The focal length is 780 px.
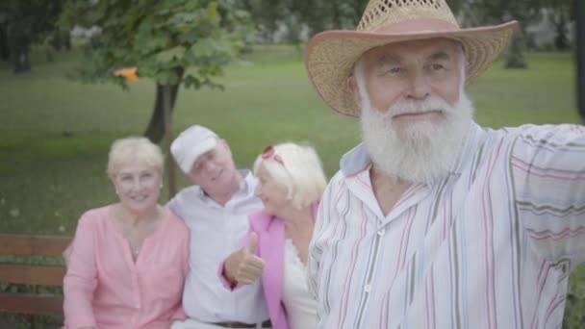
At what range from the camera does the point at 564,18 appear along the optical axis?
16.2 feet

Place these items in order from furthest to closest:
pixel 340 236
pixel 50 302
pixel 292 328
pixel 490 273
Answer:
1. pixel 50 302
2. pixel 292 328
3. pixel 340 236
4. pixel 490 273

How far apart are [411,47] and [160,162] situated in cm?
216

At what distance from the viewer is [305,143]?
3.53m

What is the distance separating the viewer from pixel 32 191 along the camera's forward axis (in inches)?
221

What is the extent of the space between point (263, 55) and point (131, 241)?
213 cm

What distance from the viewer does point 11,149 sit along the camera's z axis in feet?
19.3

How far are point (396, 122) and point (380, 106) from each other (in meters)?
0.06

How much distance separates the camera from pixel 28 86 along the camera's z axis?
19.7 feet

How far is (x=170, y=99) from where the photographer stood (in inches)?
199

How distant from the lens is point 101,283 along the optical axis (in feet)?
11.8

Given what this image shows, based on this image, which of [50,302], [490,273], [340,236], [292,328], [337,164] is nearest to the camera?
[490,273]

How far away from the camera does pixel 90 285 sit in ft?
11.7

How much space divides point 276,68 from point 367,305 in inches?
161

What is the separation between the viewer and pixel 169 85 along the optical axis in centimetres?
468

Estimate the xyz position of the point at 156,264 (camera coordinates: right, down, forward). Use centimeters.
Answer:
(-62, 46, 359)

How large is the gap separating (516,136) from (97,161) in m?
4.45

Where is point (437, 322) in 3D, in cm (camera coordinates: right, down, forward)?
(30, 32, 161)

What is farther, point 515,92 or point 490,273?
point 515,92

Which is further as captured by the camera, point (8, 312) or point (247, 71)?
point (247, 71)

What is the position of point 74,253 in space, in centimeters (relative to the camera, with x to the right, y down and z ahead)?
(-100, 41, 361)

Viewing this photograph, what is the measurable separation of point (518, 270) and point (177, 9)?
316 centimetres

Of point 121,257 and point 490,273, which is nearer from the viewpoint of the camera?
point 490,273
